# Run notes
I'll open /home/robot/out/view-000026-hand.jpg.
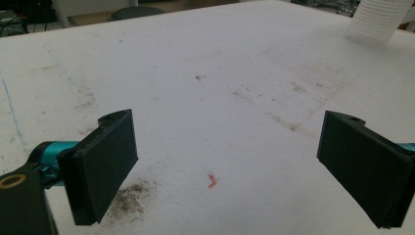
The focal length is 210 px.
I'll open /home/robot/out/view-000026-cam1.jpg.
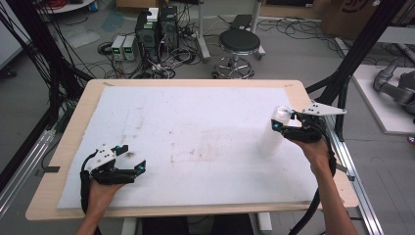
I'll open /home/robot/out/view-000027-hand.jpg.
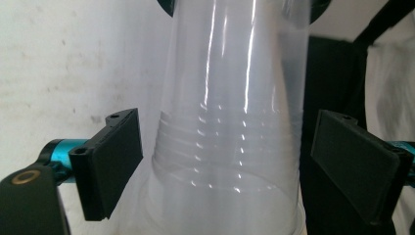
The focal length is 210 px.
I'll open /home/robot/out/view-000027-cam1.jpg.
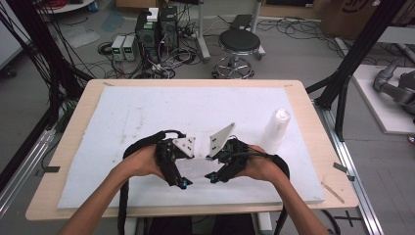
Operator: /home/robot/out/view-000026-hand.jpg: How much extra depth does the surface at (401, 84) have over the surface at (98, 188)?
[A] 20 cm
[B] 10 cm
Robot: A
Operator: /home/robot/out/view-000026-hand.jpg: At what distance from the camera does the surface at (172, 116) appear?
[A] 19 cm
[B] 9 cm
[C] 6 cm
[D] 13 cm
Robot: A
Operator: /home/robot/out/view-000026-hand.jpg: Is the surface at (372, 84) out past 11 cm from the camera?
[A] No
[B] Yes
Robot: B
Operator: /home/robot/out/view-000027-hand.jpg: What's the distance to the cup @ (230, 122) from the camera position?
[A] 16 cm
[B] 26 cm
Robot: A
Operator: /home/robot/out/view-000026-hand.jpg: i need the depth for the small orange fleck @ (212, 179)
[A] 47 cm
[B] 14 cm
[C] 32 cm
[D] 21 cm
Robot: B
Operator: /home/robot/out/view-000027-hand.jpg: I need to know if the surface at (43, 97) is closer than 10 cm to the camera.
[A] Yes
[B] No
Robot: B
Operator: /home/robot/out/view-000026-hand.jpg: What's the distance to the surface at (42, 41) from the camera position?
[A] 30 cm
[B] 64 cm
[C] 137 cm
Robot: A
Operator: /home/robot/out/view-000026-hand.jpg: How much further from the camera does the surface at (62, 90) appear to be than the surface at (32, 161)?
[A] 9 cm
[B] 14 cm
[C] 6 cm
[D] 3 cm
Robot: B
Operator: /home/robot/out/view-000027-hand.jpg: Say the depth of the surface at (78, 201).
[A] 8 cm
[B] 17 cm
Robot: B
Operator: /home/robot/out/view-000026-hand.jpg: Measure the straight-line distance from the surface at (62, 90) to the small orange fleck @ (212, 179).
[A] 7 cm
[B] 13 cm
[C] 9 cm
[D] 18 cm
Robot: D
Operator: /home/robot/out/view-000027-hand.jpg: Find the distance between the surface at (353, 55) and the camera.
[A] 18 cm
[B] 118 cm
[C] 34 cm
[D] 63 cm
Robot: C
